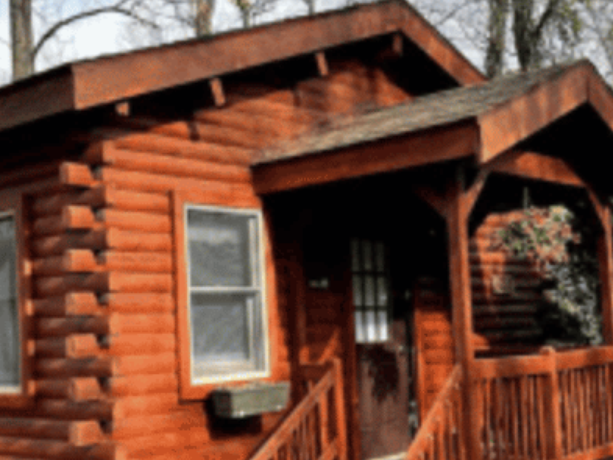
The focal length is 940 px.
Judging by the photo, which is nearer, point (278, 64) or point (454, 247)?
point (454, 247)

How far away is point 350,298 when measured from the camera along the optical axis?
830cm

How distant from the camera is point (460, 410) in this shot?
6628 mm

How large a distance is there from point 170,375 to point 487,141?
9.08 ft

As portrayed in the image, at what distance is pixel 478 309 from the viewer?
10544 mm

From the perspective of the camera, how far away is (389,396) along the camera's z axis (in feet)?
29.2

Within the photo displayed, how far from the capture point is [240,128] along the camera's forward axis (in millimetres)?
7683

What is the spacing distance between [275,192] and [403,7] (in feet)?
8.70

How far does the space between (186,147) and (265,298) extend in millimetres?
1358

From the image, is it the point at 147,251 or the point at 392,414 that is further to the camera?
the point at 392,414

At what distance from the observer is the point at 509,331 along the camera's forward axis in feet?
36.0

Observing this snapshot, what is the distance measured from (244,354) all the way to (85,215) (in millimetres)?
1791

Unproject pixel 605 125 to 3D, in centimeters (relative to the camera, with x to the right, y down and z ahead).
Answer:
(245, -85, 796)

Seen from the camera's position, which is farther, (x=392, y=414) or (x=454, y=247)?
(x=392, y=414)

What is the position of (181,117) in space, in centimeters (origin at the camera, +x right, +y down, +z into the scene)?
(-95, -85, 719)

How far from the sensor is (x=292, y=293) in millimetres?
7790

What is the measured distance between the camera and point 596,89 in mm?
7690

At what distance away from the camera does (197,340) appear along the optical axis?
7.10m

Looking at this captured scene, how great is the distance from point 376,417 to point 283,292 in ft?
5.79

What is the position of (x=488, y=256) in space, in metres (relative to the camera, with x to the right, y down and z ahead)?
(2.06, 0.31, 10.81)

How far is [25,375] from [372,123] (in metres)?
3.30
